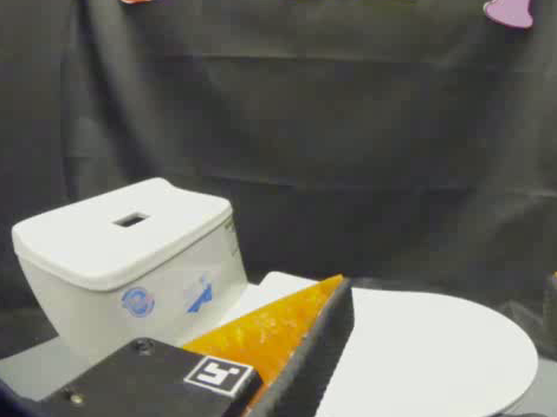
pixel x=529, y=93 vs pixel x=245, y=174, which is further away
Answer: Pixel x=245, y=174.
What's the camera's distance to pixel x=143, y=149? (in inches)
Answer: 51.7 inches.
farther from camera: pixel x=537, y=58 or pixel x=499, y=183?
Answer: Pixel x=499, y=183.
